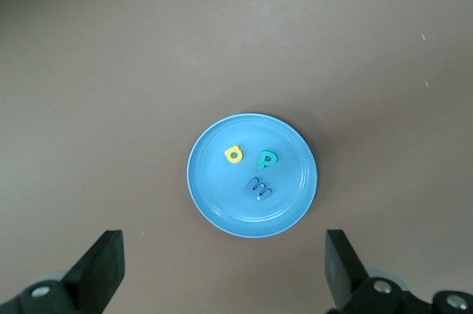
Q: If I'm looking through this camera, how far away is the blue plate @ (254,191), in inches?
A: About 21.0 in from the camera.
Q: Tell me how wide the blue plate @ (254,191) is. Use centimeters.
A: I'd say 19.4 cm.
